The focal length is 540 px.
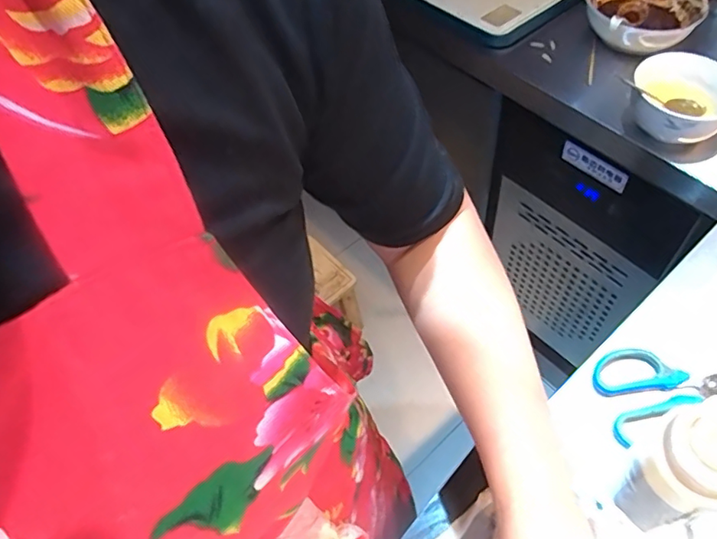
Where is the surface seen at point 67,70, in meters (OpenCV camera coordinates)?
(-0.079, -0.055, 0.162)

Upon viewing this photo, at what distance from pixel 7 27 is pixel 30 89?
1.6 centimetres

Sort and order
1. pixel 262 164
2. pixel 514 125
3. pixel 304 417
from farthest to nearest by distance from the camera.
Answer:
pixel 514 125 > pixel 304 417 > pixel 262 164

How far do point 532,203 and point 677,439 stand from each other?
67.2 centimetres

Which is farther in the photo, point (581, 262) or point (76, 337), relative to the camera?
point (581, 262)

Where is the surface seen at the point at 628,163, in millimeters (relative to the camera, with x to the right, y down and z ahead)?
(379, -148, 718)

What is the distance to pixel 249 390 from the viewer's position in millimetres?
220

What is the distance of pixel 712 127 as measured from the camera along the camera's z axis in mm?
602

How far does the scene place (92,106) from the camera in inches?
6.50

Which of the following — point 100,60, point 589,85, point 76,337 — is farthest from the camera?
point 589,85

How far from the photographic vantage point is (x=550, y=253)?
0.986m

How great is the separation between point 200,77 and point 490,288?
0.812ft

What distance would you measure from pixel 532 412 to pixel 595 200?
59.4 cm

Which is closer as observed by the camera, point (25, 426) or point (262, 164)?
point (25, 426)

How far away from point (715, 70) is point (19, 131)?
77.4 cm

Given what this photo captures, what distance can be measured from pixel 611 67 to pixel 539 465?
0.681m

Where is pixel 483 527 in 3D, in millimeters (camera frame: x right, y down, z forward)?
(103, 209, 431)

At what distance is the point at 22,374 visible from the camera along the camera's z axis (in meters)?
0.173

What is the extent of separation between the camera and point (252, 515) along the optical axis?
25.3cm

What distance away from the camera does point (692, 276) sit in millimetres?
557

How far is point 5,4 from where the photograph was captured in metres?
0.155

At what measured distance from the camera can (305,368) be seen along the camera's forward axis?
0.239 meters
